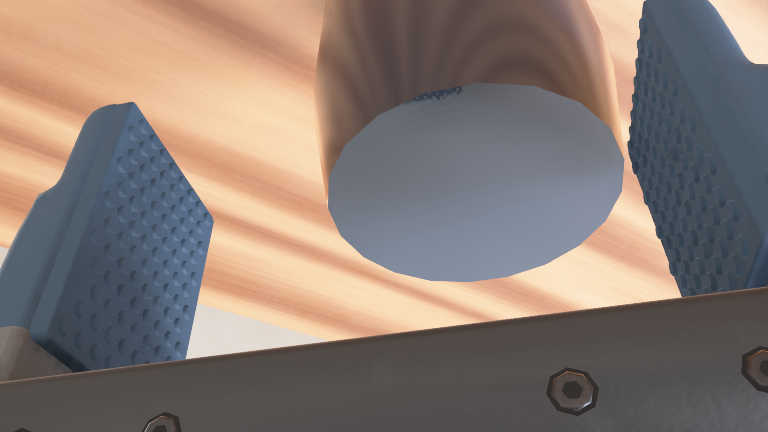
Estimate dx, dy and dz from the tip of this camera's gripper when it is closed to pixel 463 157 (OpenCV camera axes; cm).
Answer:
(1.5, 0.6, 0.2)

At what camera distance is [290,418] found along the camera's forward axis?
66mm

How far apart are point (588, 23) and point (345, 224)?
7.1 centimetres

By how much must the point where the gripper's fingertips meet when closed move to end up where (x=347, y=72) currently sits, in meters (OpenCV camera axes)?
(-0.010, -0.013, 0.007)

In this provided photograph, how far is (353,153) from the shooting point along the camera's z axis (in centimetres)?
13.1

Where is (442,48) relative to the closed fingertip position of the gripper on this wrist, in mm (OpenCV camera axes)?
(10, -15, -6)

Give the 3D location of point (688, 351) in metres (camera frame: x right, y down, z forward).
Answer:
(0.029, 0.013, 0.061)

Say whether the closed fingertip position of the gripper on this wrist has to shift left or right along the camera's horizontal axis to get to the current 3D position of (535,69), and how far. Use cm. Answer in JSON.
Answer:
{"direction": "right", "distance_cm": 2.7}

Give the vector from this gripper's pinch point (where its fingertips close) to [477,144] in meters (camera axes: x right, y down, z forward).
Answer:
(0.017, 0.004, 0.000)

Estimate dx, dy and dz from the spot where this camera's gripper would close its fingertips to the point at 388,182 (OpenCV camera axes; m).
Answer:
(-0.001, 0.011, 0.008)

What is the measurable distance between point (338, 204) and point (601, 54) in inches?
2.62

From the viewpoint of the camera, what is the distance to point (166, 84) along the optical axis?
10.94 inches

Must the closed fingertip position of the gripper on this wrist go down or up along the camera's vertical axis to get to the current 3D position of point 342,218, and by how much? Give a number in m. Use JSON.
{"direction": "down", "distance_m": 0.019}

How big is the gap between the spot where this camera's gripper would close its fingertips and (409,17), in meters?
0.02

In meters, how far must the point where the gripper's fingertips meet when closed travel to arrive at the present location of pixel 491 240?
0.04

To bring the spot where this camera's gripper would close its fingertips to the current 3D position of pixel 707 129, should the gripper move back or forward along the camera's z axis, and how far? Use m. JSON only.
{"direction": "back", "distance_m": 0.043}

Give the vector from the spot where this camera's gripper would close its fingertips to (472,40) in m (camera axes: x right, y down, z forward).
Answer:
(0.015, -0.016, -0.007)

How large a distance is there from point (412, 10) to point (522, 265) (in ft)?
0.23

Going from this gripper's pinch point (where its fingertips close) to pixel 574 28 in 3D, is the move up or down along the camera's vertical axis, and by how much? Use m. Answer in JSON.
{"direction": "up", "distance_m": 0.021}

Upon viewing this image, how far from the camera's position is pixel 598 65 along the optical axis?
0.442ft
